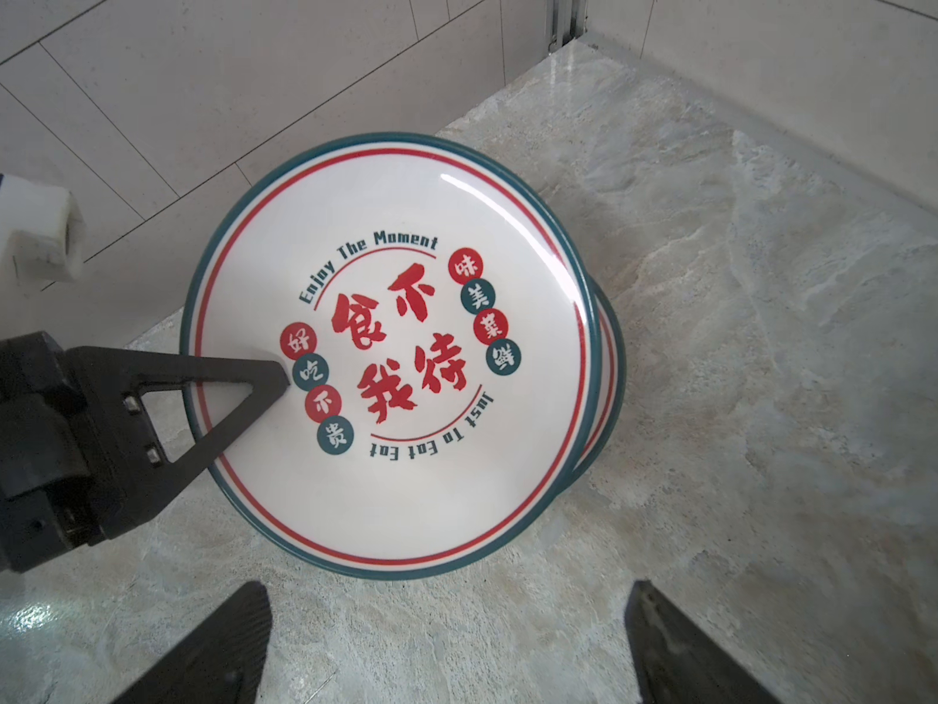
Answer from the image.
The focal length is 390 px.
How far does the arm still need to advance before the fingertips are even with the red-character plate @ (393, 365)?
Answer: 127 millimeters
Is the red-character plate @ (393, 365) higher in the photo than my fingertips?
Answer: yes
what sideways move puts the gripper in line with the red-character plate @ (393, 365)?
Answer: 20 millimeters to the left
